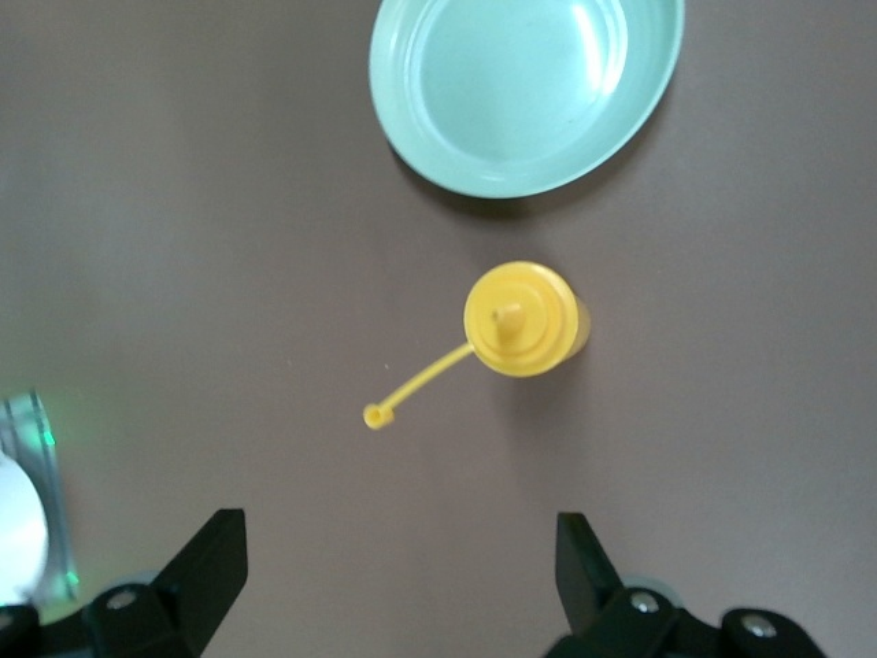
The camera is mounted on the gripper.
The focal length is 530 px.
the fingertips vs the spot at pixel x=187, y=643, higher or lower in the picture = Higher.
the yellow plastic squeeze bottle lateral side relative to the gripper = Right.
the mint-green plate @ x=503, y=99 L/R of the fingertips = Right.
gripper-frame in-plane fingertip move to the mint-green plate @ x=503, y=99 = Right by 5.5 centimeters and up by 19.3 centimeters.
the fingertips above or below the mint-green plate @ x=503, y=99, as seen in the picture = Below.
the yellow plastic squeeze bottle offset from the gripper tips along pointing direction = 4.9 centimeters.
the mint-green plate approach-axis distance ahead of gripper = 21.7 centimeters.
